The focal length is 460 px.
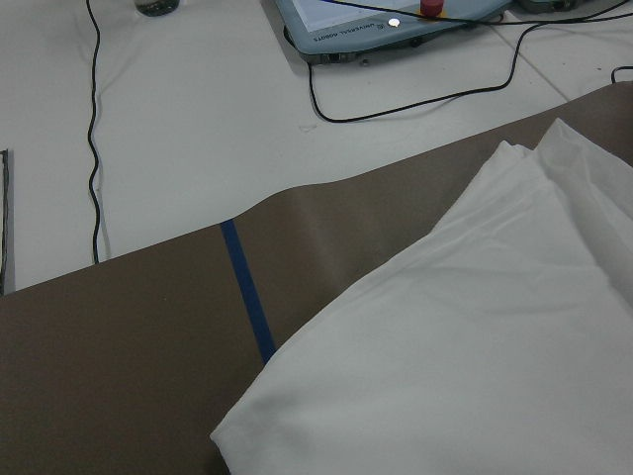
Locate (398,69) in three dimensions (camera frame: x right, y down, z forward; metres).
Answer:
(0.103, -0.216, 0.583)

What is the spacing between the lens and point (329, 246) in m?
0.325

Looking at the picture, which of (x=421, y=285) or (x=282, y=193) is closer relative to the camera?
(x=421, y=285)

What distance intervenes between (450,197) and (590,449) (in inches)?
7.09

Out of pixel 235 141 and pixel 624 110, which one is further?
pixel 235 141

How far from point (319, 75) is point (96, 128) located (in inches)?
11.30

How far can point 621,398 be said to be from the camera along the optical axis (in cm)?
25.4

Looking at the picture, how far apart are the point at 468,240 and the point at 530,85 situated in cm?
33.4

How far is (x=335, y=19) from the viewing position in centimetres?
59.6

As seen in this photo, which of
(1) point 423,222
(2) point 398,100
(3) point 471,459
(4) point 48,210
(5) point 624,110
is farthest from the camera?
(2) point 398,100

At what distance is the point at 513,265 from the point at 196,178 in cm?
34.6

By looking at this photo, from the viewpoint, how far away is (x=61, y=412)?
0.277 m

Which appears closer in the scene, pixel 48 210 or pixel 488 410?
pixel 488 410

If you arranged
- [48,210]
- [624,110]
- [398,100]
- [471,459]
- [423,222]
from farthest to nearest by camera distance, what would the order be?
[398,100], [48,210], [624,110], [423,222], [471,459]

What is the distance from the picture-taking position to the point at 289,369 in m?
0.267

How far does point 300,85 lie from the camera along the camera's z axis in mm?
583

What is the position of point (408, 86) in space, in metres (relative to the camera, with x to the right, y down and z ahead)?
(0.113, -0.189, 0.565)

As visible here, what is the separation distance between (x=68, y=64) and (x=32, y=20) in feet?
0.517

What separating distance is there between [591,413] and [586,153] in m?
0.183

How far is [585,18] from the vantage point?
0.610m

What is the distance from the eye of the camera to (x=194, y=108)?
0.577 metres

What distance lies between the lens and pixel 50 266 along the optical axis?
1.516 ft

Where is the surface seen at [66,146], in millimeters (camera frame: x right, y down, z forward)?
(-303, -113, 557)
